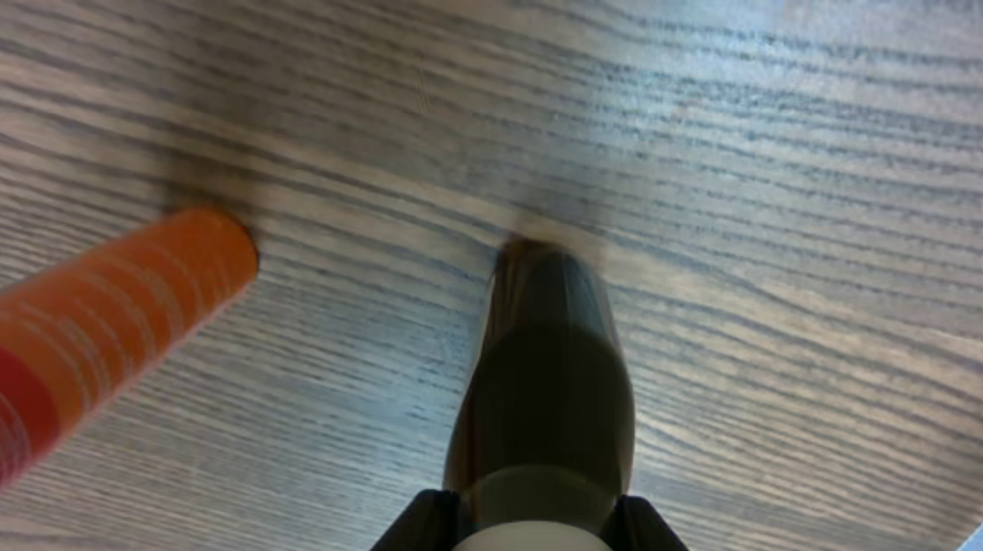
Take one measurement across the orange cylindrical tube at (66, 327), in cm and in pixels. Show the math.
Real size: about 2.6 cm
Opposite edges: (26, 279), (119, 390)
Apparent size = sqrt((119 - 26)^2 + (390 - 279)^2) = 145 px
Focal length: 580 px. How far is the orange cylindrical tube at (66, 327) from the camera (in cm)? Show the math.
Depth = focal length * real size / apparent size = 580 * 2.6 / 145 = 10.4 cm
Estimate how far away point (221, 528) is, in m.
0.202
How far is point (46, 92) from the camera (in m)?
0.142
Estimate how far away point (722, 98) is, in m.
0.137
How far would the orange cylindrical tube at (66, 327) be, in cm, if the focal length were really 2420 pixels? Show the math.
Depth = focal length * real size / apparent size = 2420 * 2.6 / 145 = 43.4 cm
